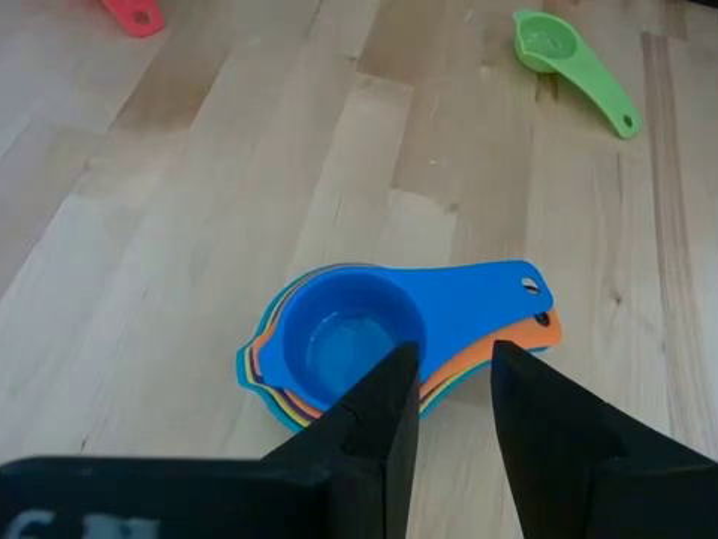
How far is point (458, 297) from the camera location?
0.220 m

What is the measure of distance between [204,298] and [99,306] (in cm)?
5.5

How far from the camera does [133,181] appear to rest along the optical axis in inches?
12.50

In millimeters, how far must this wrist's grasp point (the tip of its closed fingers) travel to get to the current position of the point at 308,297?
119

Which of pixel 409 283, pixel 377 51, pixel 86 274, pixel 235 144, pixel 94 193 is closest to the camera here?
pixel 409 283

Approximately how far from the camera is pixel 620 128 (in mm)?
356

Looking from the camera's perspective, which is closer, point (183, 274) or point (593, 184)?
point (183, 274)

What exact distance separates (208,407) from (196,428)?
11 millimetres

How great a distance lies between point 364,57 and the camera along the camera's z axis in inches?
15.03

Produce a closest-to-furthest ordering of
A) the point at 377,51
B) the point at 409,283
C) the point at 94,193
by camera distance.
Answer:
the point at 409,283 → the point at 94,193 → the point at 377,51

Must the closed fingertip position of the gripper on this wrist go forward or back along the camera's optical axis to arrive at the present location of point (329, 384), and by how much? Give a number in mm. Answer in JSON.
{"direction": "forward", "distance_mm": 112}

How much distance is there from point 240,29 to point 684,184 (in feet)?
1.186

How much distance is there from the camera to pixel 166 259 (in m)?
0.293

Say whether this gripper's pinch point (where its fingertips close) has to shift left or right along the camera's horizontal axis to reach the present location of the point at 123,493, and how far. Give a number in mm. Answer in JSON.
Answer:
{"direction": "left", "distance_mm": 39}

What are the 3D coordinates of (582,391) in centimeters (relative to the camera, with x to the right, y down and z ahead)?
(3.7, 2.0, 7.6)

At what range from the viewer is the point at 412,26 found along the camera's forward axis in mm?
403

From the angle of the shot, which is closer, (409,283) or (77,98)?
(409,283)

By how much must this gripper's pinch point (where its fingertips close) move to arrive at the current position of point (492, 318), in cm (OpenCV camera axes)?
(4.0, 0.2, 11.0)

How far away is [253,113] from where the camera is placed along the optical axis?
0.349 metres

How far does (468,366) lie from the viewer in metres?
0.212

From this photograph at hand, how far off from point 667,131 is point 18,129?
18.39 inches

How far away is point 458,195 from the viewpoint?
325mm

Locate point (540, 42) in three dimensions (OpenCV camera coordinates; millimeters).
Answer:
(146, -183, 377)

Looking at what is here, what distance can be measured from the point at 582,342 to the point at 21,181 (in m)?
0.353

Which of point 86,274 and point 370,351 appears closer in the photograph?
point 370,351

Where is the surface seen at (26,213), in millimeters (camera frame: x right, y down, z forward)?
(-194, -33, 303)

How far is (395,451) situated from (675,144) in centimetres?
40.5
